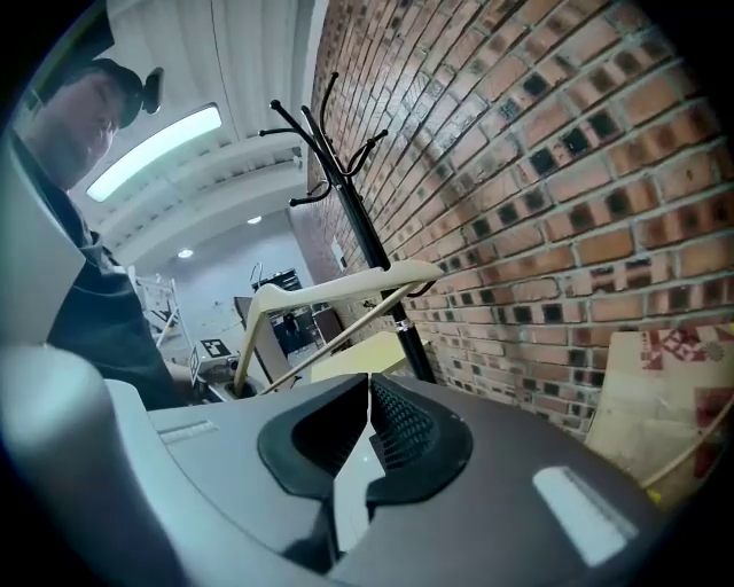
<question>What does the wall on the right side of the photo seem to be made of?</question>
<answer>Brick</answer>
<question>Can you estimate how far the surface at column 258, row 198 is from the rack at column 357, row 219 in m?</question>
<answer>Roughly 1.86 metres.</answer>
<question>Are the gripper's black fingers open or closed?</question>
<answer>Closed, or nearly so</answer>
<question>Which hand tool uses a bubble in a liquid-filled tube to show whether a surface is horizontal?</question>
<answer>A spirit level</answer>
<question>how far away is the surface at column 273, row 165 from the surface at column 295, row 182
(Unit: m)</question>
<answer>Roughly 0.39 metres.</answer>
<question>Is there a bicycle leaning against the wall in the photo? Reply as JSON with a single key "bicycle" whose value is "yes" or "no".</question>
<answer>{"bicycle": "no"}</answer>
